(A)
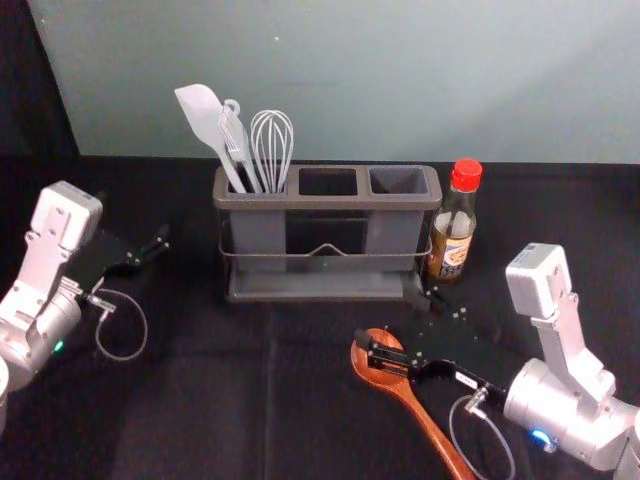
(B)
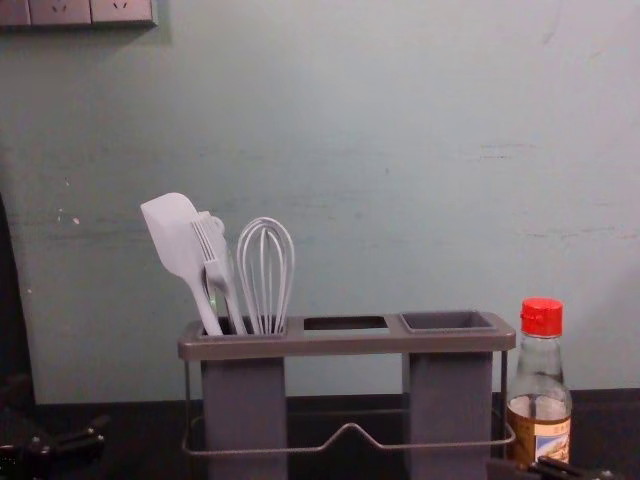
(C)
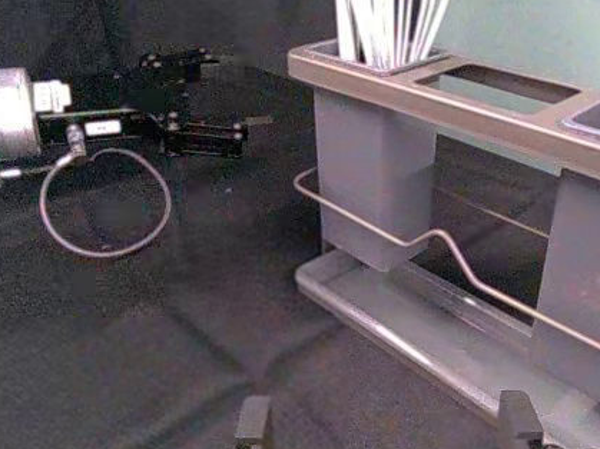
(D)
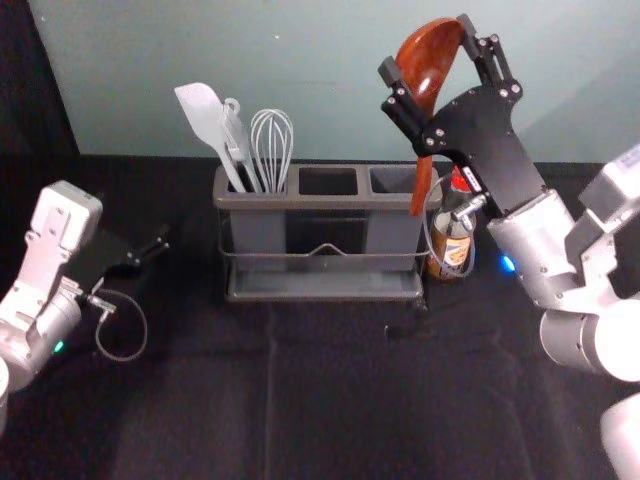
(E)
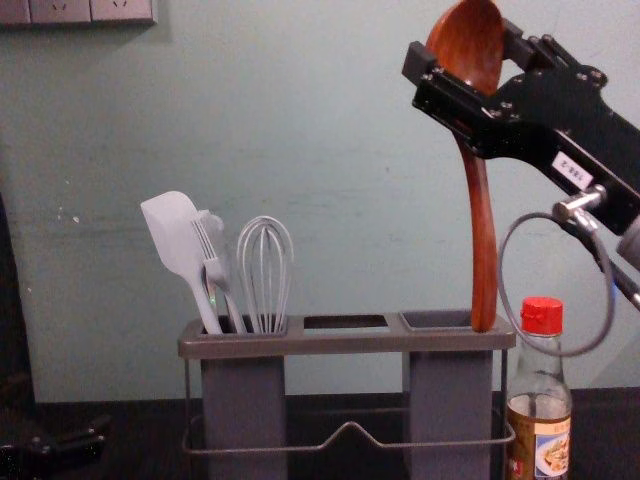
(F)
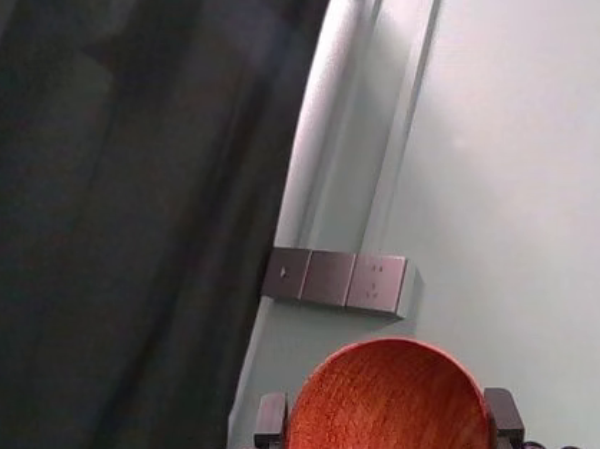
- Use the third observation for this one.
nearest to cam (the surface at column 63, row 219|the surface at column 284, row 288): The surface at column 284, row 288
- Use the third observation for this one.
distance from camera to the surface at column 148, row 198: 52 cm
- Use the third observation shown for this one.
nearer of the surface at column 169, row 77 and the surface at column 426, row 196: The surface at column 426, row 196
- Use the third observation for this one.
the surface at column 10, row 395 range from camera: 34 cm
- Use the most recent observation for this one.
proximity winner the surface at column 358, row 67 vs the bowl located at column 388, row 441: The bowl located at column 388, row 441
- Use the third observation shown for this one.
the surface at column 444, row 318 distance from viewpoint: 35 cm
